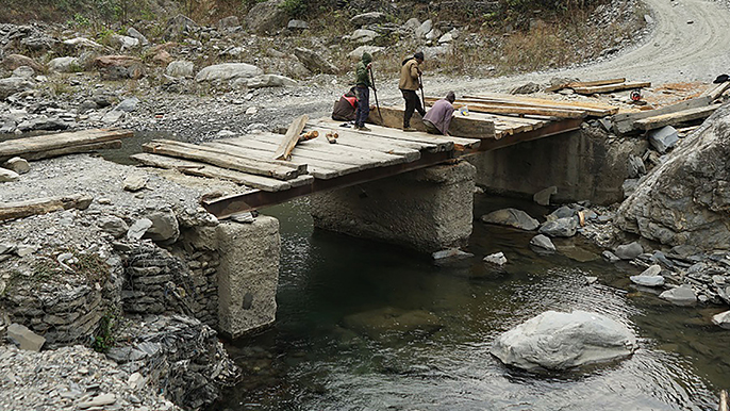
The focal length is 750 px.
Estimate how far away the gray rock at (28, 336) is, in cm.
509.8
